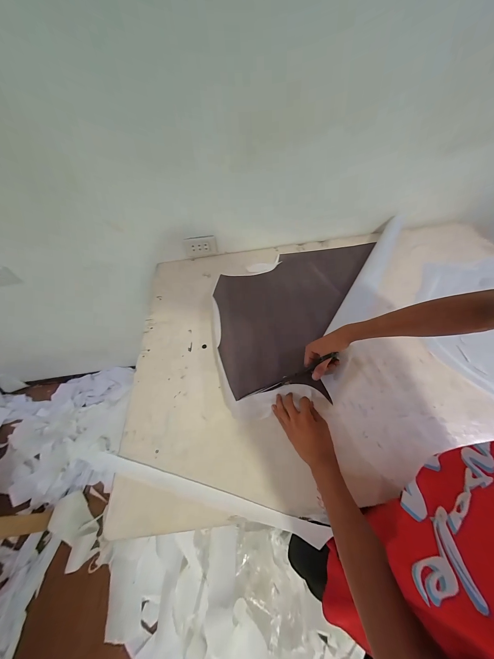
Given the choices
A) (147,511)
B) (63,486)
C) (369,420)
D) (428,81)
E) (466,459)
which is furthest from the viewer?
(63,486)

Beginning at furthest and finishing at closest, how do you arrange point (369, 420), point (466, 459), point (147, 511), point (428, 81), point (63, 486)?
1. point (63, 486)
2. point (428, 81)
3. point (369, 420)
4. point (147, 511)
5. point (466, 459)

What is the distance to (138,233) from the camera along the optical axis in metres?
0.815

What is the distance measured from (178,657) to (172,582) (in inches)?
10.16

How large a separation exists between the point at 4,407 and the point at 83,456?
68.4 centimetres

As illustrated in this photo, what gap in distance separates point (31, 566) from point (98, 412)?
0.652 m

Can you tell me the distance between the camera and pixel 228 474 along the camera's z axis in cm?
44.1

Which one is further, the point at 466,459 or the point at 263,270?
the point at 263,270

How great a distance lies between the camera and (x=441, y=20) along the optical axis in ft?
1.771

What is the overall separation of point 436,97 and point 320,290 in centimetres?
70.5

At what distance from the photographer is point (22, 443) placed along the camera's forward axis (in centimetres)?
126.3

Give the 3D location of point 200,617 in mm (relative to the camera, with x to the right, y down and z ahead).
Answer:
(-169, 1052, 810)

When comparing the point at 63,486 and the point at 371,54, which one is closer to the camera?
the point at 371,54

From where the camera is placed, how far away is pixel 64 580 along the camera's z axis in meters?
0.970

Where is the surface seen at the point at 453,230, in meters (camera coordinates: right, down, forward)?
(0.779, -0.372, 0.837)

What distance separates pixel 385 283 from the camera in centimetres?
69.7

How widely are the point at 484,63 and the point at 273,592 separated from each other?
1830 mm

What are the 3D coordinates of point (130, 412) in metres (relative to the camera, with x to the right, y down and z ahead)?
(-0.279, 0.199, 0.533)

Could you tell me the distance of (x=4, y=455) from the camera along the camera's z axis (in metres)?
1.227

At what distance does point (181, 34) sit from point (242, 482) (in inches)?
38.78

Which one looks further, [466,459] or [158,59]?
[158,59]

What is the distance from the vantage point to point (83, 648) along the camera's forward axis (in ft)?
2.812

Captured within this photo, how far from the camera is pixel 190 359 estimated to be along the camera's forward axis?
23.70 inches
